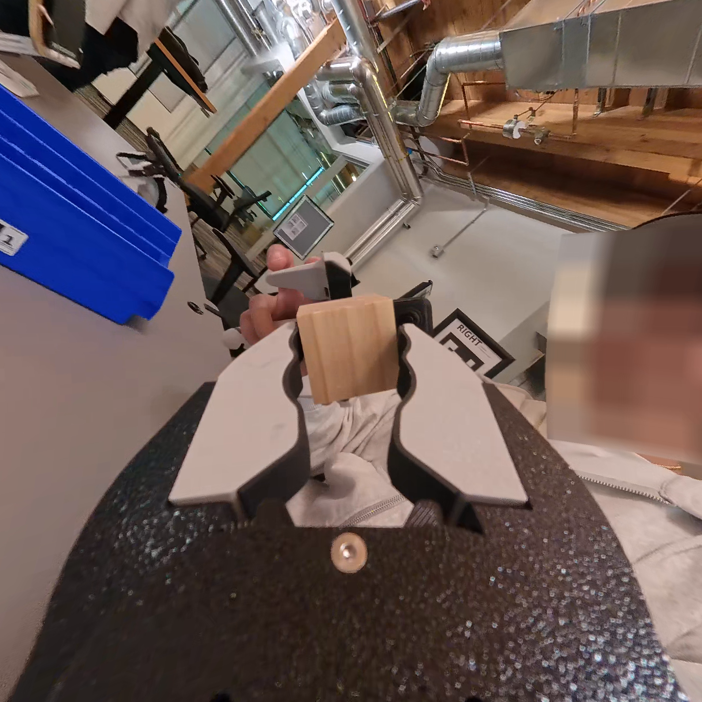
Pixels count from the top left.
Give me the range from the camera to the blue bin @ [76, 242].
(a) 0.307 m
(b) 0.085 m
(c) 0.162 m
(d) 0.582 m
(a) 0.307 m

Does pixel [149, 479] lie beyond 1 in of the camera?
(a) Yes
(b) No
(a) Yes

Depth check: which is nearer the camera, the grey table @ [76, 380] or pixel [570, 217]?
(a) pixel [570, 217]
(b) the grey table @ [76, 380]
(b) the grey table @ [76, 380]

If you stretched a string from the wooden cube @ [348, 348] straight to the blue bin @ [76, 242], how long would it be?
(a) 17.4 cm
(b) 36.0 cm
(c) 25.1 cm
(b) 36.0 cm

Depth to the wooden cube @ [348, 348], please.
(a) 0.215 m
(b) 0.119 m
(b) 0.119 m

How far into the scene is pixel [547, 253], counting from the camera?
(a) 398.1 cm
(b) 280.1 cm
(b) 280.1 cm

